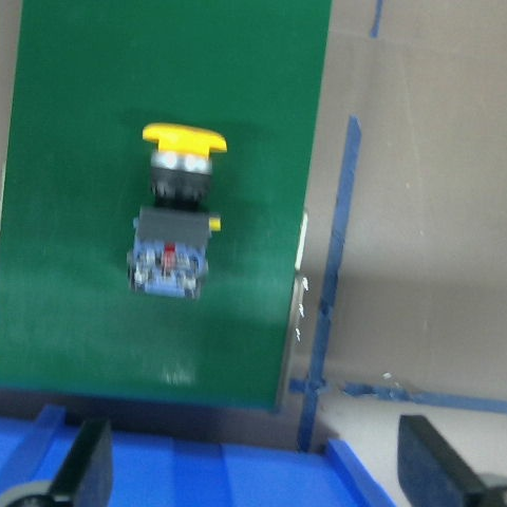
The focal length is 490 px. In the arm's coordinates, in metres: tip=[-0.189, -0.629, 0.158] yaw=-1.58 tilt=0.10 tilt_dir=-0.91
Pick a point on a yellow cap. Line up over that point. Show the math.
Yellow cap: at (173, 137)
Going straight down, the gripper lands at: (224, 357)
Error right in the picture ≈ -0.024 m
Error up in the picture ≈ 0.110 m
Picture right, in the arm's axes = (cos(yaw), sin(yaw)) = (cos(-1.58), sin(-1.58)) = (-0.009, -1.000)
Picture up, in the arm's axes = (-sin(yaw), cos(yaw)) = (1.000, -0.009)
Move = error right × picture right + error up × picture up = -0.024 × (-0.009, -1.000) + 0.110 × (1.000, -0.009) = (0.110, 0.023) m
Goal = tip + move = (-0.189, -0.629) + (0.110, 0.023) = (-0.079, -0.606) m
Length of the move = √(0.110² + 0.023²) = 0.112 m
Lined up before the move (within 0.02 m)? 0.112 ≥ 0.02, so no
